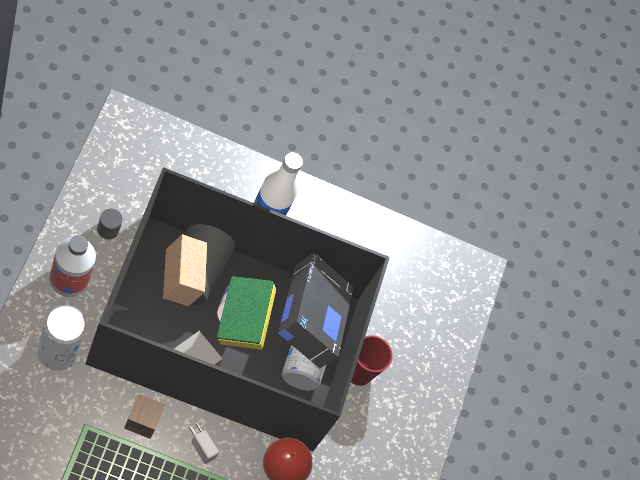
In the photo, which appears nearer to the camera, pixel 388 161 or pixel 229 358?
pixel 229 358

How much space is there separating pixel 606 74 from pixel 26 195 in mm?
1534

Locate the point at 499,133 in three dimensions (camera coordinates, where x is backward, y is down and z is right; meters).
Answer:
(-3.869, -0.263, 0.443)

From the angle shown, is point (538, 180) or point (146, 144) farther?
point (538, 180)

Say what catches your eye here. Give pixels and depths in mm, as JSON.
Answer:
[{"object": "can", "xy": [61, 337], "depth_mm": 2428}, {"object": "cylinder", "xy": [109, 223], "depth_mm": 2624}]

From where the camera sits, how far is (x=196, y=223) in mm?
2664

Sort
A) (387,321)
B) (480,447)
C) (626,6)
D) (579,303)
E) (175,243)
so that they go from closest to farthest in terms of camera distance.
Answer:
(175,243) < (387,321) < (480,447) < (579,303) < (626,6)

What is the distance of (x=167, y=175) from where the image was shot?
255.8cm

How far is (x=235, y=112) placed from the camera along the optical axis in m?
3.701

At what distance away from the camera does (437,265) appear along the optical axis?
279.9cm

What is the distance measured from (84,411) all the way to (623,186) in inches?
72.07

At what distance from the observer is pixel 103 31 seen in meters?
3.707

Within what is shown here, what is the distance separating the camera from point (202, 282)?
98.91 inches

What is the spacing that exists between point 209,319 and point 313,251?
209mm

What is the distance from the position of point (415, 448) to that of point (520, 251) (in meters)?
1.190

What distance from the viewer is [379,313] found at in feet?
8.947

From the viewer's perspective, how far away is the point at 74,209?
2.666 m

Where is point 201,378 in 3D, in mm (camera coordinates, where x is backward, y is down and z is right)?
(-2464, 218, -186)
